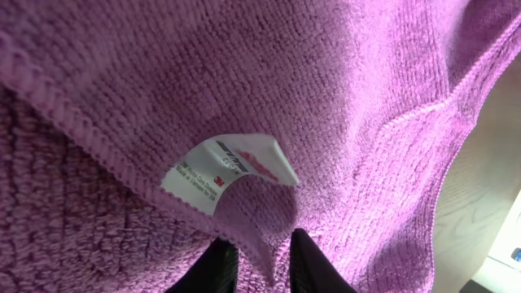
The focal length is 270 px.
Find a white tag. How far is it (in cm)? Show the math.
Location: (232, 155)
Edges: (168, 191), (281, 151)
Apparent size = sqrt((281 - 168)^2 + (191 - 151)^2) = 120 px
True size: about 3.7 cm
Depth = focal length * true size / apparent size = 270 * 3.7 / 120 = 8.3 cm
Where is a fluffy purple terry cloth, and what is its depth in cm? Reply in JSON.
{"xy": [359, 77], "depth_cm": 10.2}
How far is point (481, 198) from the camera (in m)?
0.393
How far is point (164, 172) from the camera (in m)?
0.070
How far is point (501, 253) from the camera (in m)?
2.570
